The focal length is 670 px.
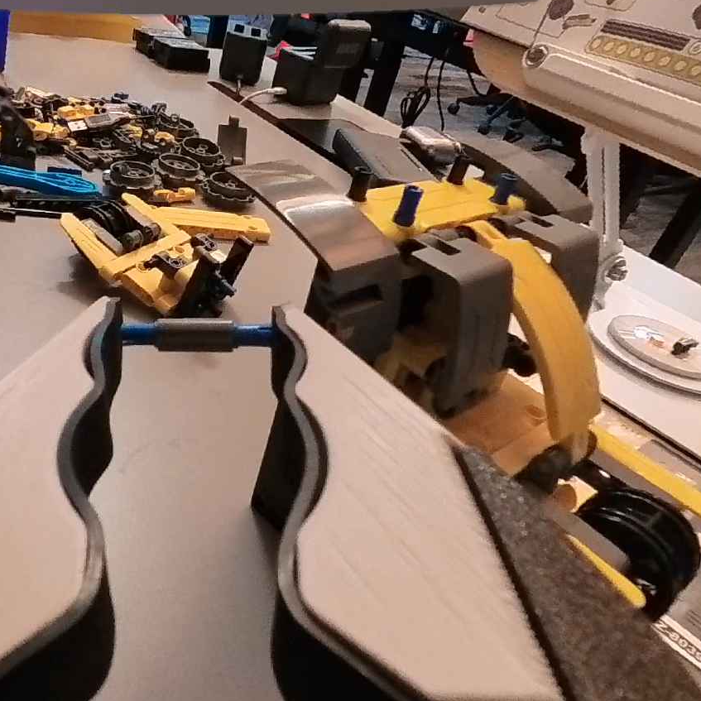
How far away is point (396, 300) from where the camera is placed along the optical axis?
16.5 cm

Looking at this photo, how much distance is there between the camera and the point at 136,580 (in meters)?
0.20

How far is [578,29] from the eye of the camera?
0.38 meters

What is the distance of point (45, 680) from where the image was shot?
0.201ft

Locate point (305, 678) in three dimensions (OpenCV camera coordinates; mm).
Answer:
(-6, 37, 74)

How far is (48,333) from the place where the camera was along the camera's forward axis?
28.8 centimetres

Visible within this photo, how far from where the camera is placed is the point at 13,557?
6.9cm

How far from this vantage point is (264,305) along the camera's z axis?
370 millimetres

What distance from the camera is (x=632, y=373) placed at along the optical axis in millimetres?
425

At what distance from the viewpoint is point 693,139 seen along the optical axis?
332mm
